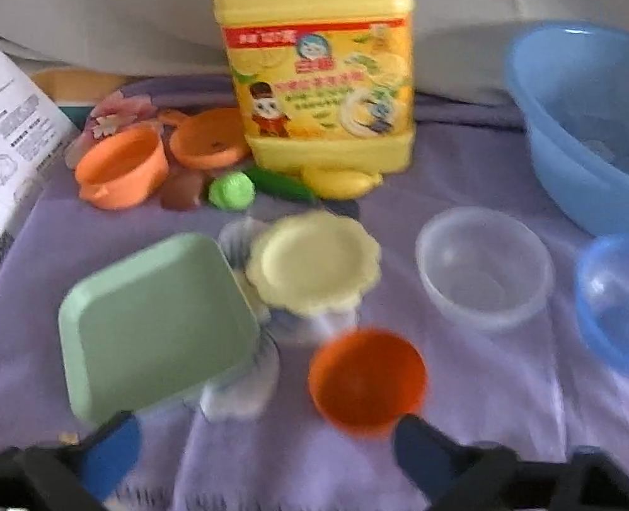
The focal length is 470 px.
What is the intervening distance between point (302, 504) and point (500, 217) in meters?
0.230

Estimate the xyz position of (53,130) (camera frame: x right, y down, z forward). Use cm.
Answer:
(-35.1, -18.2, 55.6)

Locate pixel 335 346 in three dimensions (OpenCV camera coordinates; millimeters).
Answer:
(13, 52, 268)

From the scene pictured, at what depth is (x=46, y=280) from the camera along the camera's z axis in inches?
14.76

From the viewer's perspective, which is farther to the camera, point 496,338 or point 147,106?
point 147,106

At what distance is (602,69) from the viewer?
0.389 meters

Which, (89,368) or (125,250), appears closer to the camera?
(89,368)

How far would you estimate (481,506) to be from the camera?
64mm

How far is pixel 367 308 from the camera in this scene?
0.320 meters

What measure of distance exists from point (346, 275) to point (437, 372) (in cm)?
9.8

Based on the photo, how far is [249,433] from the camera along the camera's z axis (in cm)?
26.8

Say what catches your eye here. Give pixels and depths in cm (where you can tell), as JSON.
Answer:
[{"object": "clear bowl", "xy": [484, 268]}, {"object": "orange bowl", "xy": [366, 382], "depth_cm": 26.8}, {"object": "yellow plate", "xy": [313, 259], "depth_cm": 35.2}, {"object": "green plate", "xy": [153, 324], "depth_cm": 33.1}, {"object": "blue basin", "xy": [626, 123], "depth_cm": 41.2}, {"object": "cloth", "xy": [310, 488], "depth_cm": 24.0}]

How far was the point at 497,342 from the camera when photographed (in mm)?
291

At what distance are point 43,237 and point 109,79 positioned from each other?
235 millimetres

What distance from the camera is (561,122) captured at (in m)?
0.420

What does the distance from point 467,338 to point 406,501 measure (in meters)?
0.115

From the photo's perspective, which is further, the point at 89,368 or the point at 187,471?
the point at 89,368

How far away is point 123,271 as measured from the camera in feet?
1.173
